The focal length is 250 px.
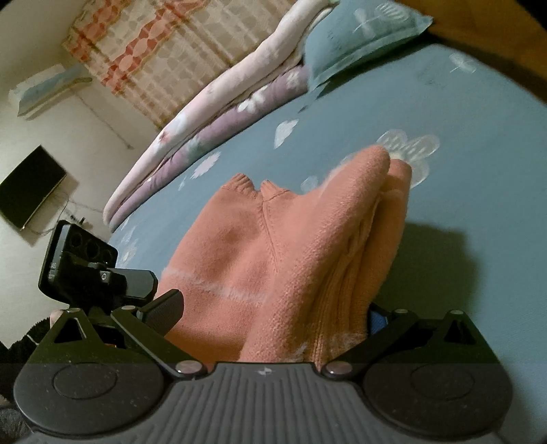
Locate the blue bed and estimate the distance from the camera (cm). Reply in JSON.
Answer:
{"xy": [462, 137], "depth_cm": 24.2}

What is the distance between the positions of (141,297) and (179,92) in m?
2.76

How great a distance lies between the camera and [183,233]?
24.57 inches

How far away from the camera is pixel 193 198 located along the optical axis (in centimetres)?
74.4

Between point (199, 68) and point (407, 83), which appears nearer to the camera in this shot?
point (407, 83)

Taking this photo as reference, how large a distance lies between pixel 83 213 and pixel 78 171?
1.503ft

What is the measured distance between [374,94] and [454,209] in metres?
0.37

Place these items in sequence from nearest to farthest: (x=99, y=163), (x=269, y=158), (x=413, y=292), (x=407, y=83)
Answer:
(x=413, y=292) → (x=407, y=83) → (x=269, y=158) → (x=99, y=163)

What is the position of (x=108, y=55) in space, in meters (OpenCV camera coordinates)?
(-1.745, -1.971, 1.873)

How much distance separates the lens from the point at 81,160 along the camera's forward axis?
2.01 m

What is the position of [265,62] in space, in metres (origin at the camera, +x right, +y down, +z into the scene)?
(0.002, -0.586, 0.726)

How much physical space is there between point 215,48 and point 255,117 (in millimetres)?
1764

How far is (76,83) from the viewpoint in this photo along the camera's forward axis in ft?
6.58

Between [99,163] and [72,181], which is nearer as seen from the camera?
[72,181]

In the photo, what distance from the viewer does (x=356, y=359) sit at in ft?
0.19

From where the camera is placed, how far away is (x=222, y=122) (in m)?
0.91

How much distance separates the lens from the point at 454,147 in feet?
0.80

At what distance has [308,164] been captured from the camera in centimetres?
45.0
